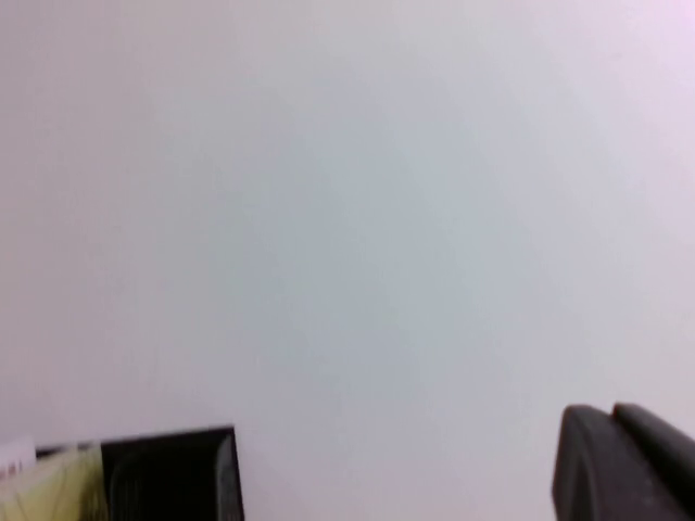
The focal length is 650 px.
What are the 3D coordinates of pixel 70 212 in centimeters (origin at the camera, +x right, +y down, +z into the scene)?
(-20.6, -4.3, 50.7)

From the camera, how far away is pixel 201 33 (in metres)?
0.518

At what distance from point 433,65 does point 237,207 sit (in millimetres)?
196

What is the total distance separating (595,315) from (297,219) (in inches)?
10.04

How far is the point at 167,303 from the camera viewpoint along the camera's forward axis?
512mm

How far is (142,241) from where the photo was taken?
51.1cm

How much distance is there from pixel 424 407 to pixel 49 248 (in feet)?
1.040

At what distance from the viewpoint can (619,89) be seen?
0.544m

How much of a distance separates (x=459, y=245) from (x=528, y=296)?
70mm

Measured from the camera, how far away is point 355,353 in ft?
1.716

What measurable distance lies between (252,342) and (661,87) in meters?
0.395

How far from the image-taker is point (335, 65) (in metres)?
0.526

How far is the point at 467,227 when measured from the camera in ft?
1.746

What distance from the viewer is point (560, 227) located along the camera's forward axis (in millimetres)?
538

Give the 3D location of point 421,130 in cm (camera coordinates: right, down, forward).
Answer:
(6.7, -11.1, 53.0)

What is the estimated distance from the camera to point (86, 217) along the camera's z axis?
1.667ft

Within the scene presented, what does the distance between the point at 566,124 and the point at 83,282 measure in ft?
1.328

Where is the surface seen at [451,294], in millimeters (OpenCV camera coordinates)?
(91, 22, 530)
